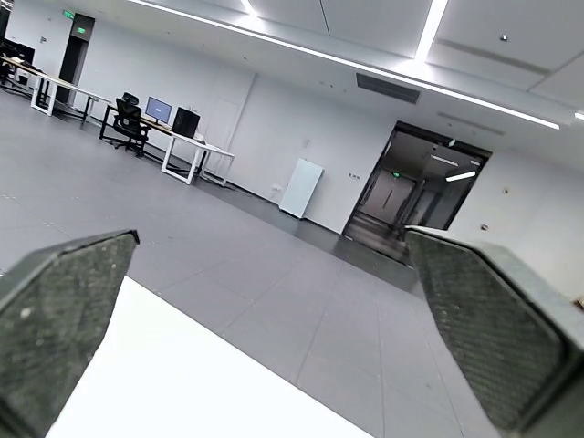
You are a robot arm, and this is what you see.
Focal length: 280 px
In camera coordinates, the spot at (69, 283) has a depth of 7.3cm.
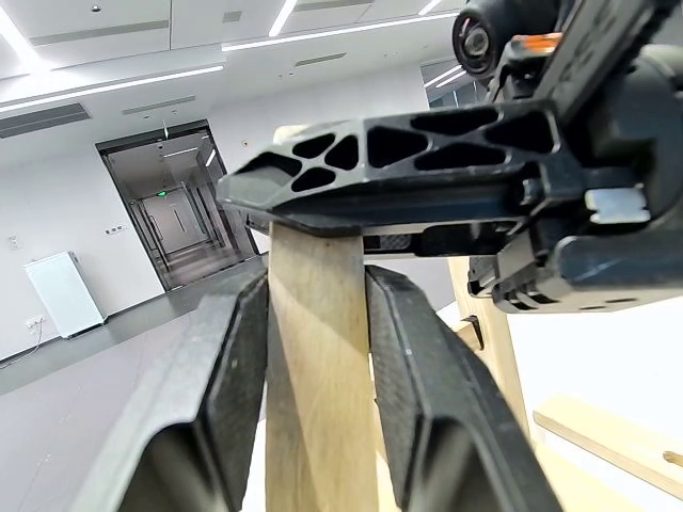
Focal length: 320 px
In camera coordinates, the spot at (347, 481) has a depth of 8.4cm.
